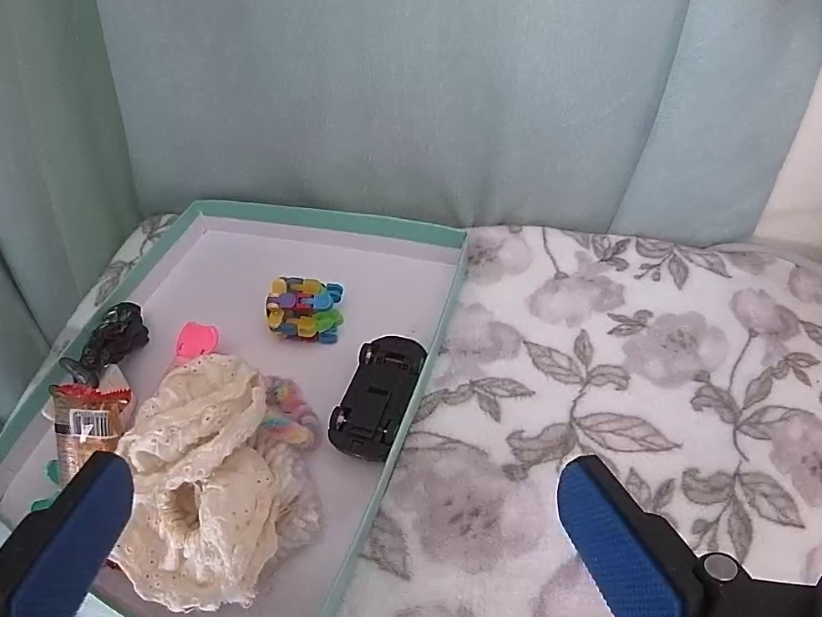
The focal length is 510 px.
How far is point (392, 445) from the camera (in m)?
0.24
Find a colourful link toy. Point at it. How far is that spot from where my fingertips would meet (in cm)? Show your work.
Where the fingertips would meet: at (344, 445), depth ≈ 12.9 cm
Colourful link toy: at (301, 309), depth ≈ 30.2 cm
Forward = object depth − fingertip depth = 30.2 − 12.9 = 17.3 cm
Right of the fingertips ≈ -2.4 cm
Down from the fingertips ≈ -3.3 cm
Straight-line distance = √(forward² + right² + down²) = √(17.3² + (-2.4)² + (-3.3)²) = 17.8 cm
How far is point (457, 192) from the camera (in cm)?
35.9
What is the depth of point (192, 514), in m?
0.21
